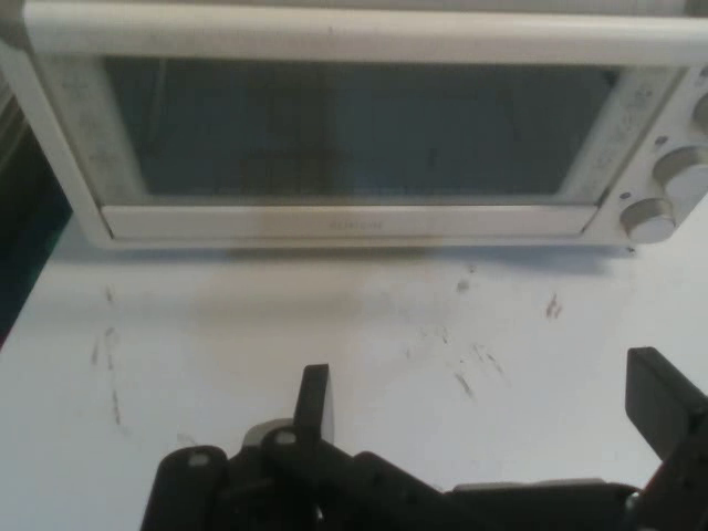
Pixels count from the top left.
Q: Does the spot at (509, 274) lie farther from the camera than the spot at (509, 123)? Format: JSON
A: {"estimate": true}
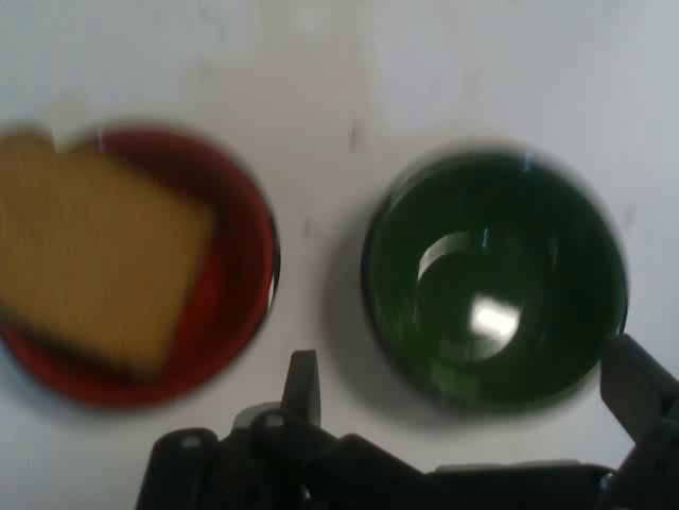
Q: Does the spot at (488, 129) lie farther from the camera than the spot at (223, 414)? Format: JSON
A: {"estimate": true}
